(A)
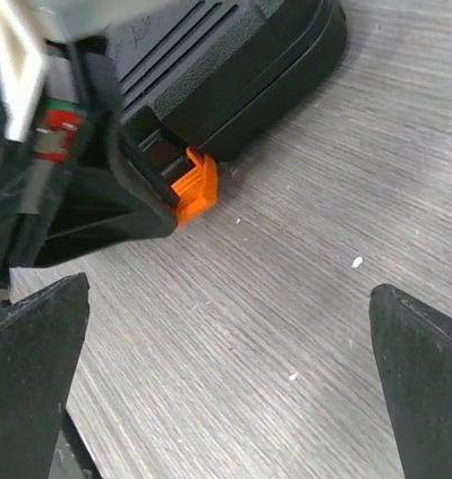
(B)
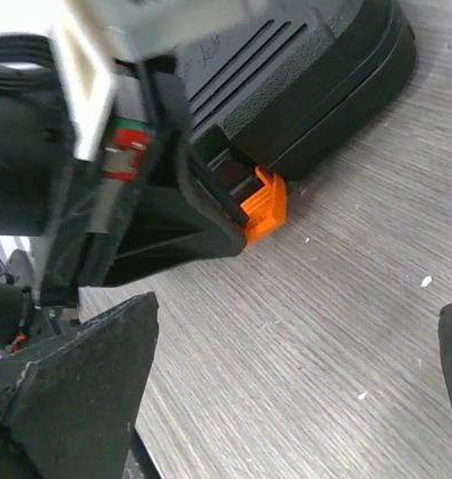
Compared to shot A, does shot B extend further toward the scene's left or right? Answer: left
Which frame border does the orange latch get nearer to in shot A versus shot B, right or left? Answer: left
